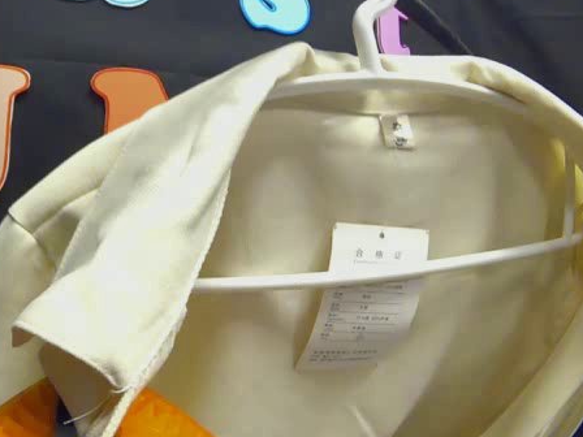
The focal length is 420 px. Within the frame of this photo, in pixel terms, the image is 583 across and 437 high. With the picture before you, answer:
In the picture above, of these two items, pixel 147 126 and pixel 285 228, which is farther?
pixel 285 228

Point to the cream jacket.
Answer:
(423, 360)

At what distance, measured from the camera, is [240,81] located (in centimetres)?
15.4

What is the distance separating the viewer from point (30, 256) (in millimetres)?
157

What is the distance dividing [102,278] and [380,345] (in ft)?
0.491

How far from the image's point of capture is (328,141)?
0.187 metres

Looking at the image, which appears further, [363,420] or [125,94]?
[125,94]

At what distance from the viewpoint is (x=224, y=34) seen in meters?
0.714

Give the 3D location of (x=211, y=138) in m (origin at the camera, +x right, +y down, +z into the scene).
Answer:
(-0.027, -0.031, 0.138)

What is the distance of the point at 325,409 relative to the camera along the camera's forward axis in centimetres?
20.5

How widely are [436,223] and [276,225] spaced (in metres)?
0.087

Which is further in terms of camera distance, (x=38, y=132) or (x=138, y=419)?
(x=38, y=132)

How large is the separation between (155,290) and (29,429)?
5.6 cm

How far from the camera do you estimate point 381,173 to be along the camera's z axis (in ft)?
0.639

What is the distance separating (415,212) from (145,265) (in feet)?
0.461

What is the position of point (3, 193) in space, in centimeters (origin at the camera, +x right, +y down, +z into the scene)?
(-48.4, -4.5, 58.0)

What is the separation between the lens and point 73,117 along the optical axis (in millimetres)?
605

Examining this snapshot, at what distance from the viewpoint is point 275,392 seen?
191mm
